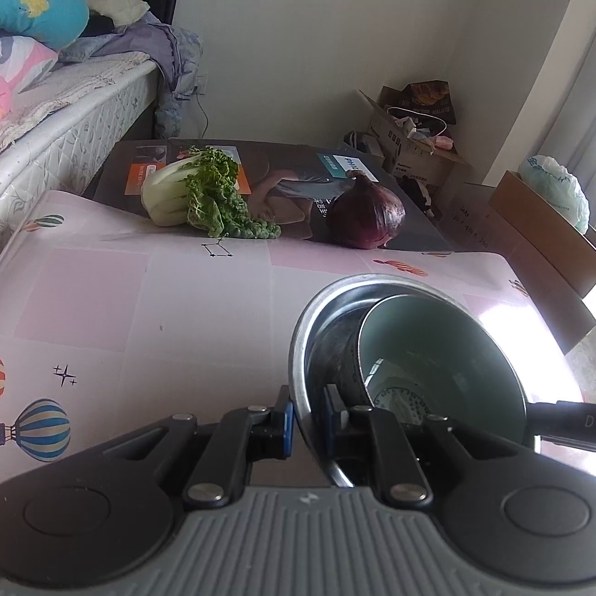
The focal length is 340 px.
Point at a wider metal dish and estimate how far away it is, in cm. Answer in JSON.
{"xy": [326, 323], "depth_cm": 18.3}
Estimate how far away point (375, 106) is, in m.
1.369
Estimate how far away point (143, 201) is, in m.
0.342
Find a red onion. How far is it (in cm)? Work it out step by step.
Position in the image: (366, 216)
Opposite edges: (340, 196), (390, 239)
Size in the image = sqrt((390 - 340)^2 + (239 - 196)^2) = 66 px
Physical size: about 8.2 cm
Distance = focal length * physical size / size in the image = 340 * 8.2 / 66 = 42.2 cm
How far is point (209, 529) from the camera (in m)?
0.049
